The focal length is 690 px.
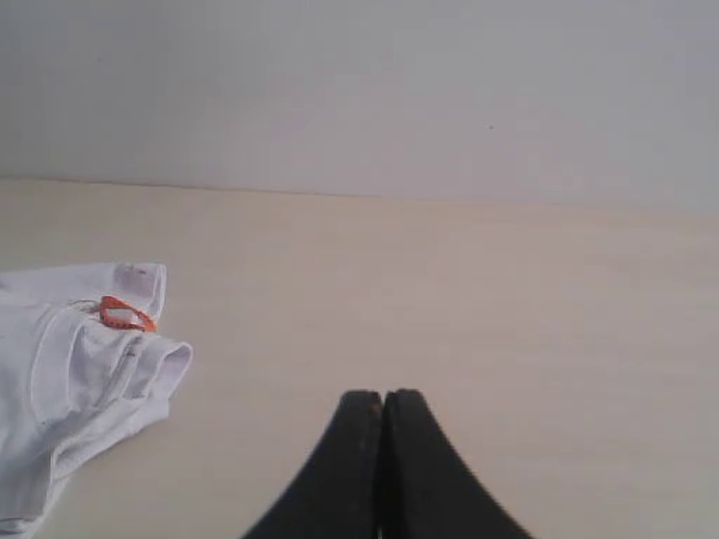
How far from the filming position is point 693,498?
366 millimetres

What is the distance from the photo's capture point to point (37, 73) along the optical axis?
2.114 ft

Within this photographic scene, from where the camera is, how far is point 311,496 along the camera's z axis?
8.3cm

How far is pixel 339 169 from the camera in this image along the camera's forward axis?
68.0cm

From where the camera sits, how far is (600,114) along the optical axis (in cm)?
62.2

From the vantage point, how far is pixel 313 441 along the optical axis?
39.5cm

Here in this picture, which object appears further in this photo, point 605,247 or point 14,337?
point 605,247

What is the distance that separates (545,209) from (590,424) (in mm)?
309

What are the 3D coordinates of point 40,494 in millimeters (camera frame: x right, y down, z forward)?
(-151, 107, 340)

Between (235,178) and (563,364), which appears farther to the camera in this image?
(235,178)

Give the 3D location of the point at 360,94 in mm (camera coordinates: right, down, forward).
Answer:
(1, -161, 635)

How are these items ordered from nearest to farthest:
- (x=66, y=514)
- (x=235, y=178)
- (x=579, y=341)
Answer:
(x=66, y=514) < (x=579, y=341) < (x=235, y=178)

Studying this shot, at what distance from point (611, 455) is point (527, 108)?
34.4cm

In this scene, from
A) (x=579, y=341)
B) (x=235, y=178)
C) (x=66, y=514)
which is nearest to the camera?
(x=66, y=514)

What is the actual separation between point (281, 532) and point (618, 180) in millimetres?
647

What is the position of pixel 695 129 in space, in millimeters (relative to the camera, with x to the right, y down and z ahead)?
(306, -127, 622)

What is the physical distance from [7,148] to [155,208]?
173mm

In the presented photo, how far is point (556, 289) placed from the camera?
0.55 meters

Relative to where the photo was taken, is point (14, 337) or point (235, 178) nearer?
point (14, 337)

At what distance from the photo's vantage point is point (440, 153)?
66.0cm

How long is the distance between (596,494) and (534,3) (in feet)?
1.32

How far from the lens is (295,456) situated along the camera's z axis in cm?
38.5

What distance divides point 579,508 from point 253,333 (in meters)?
0.24
